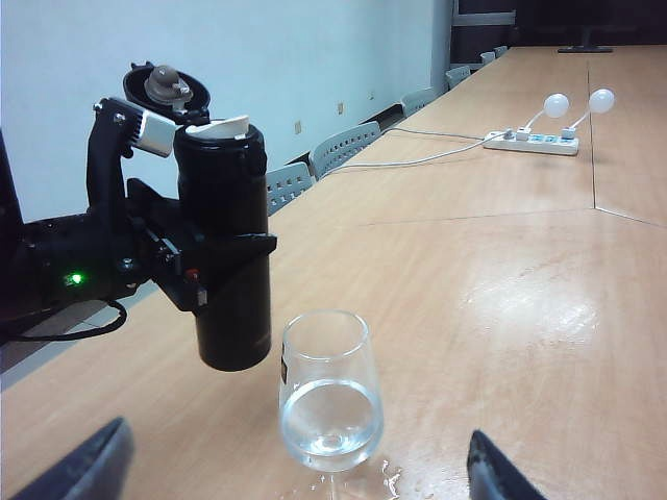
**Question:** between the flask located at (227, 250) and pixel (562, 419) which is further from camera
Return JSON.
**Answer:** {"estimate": "pixel (562, 419)"}

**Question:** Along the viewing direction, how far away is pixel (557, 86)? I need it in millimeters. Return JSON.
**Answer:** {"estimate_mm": 2649}

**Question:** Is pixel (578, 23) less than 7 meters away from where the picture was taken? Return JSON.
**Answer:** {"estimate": true}

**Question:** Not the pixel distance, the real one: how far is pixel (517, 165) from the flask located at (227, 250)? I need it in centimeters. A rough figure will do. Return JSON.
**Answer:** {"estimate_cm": 123}

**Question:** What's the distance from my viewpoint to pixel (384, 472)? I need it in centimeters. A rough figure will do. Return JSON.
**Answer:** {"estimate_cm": 48}

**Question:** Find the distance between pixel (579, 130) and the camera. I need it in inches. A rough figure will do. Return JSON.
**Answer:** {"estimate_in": 68}

